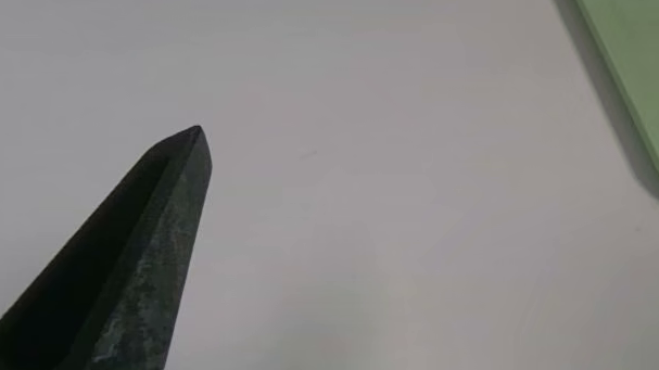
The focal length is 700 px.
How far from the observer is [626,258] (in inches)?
11.34

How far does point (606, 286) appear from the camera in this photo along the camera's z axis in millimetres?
285

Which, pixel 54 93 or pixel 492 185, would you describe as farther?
pixel 54 93

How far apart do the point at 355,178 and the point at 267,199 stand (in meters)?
0.042

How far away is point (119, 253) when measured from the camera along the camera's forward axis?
0.095 meters

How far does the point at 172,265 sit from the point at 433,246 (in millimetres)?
212

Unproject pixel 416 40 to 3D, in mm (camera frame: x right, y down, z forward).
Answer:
(45, -73, 351)

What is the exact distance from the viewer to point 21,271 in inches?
13.26

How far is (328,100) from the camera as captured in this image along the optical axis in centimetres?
34.6

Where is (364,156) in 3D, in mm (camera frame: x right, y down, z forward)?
(17, -13, 330)

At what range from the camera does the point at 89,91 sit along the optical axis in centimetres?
37.2

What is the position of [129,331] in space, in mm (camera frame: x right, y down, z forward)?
(-24, 18, 90)

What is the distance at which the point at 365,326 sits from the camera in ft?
0.977

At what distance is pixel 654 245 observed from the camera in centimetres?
28.8

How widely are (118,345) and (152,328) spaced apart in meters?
0.011

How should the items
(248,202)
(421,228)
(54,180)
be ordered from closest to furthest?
(421,228) → (248,202) → (54,180)

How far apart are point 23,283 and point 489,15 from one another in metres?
0.255

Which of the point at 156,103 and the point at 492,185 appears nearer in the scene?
the point at 492,185

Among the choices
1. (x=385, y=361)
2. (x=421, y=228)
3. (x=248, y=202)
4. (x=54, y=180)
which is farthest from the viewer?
(x=54, y=180)

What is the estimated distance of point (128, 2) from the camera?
15.40 inches

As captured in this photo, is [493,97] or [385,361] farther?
[493,97]

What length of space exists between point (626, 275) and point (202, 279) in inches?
7.28

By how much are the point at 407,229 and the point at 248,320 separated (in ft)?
0.260
